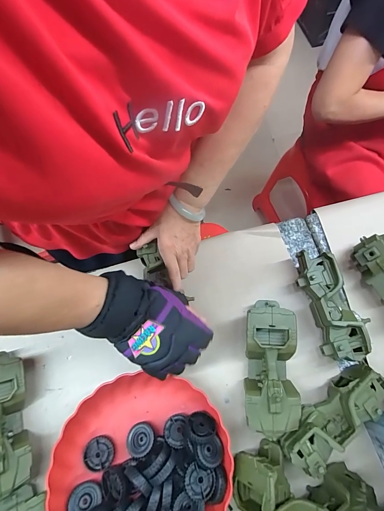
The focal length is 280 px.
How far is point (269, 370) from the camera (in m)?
0.404
